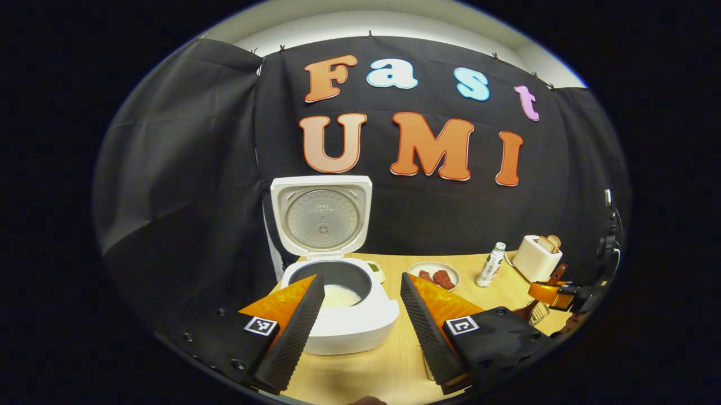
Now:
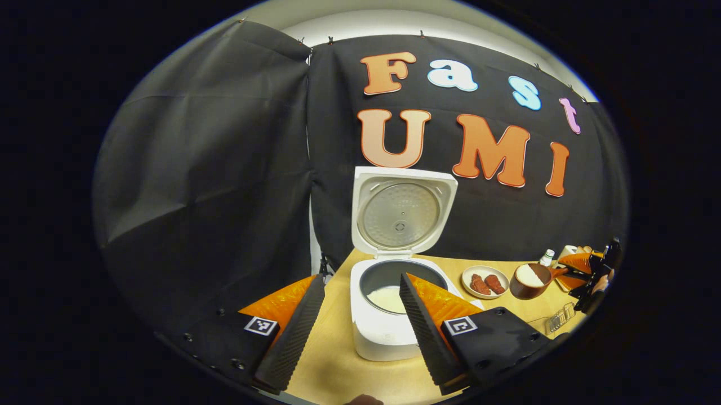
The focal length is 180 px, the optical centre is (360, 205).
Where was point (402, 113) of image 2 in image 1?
[339, 118]
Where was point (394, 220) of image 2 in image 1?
[316, 224]
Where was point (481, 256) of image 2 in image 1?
[431, 252]
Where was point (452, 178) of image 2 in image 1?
[367, 180]
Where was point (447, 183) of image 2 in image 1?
[360, 185]
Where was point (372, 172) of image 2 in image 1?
[285, 183]
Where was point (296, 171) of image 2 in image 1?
[246, 181]
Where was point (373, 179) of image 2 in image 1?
[287, 188]
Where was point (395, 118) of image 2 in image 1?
[333, 123]
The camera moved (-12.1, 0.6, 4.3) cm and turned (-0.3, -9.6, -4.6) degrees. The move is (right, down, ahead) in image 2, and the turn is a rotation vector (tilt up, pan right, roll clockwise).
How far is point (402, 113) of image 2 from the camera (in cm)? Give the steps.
In image 1: (339, 118)
Lens distortion: too large to triangulate
Estimated depth ~ 68.8 cm
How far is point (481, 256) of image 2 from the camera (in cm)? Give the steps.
In image 1: (431, 252)
Lens distortion: too large to triangulate
Estimated depth ~ 68.8 cm
